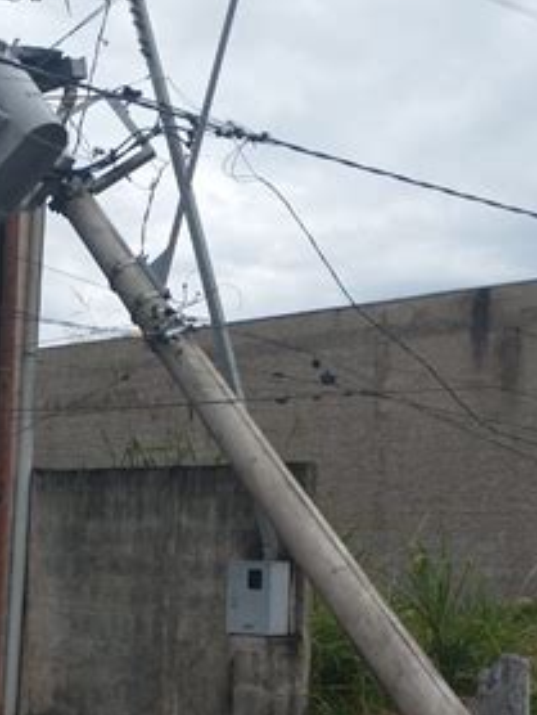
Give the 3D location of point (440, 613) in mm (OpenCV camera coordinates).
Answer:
(1274, 1886, 10679)

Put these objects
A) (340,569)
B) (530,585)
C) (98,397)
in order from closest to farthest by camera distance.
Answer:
(340,569) < (530,585) < (98,397)

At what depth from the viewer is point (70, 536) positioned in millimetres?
11381

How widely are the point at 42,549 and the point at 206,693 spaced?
2.15m

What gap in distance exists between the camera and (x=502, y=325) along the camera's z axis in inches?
877

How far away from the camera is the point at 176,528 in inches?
416

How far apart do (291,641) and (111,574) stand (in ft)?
6.57

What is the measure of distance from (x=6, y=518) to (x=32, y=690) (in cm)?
140

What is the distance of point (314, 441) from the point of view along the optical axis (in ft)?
79.9

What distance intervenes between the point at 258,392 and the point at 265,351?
2.36 ft

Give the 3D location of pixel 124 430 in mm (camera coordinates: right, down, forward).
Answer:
(-2660, 1352, 26834)

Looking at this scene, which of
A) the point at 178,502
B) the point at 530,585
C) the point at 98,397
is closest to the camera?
the point at 178,502

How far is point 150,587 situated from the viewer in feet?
35.1

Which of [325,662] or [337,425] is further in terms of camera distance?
[337,425]

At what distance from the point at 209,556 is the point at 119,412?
53.8ft

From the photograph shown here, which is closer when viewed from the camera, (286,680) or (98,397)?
(286,680)

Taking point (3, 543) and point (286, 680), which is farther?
point (3, 543)

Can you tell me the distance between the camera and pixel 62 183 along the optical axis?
9875 millimetres

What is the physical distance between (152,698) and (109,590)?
37.5 inches

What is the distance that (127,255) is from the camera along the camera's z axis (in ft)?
32.2

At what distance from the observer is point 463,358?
74.1ft

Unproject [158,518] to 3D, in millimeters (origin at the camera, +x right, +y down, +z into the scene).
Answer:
(-820, 1190, 10729)

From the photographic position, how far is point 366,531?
2327cm
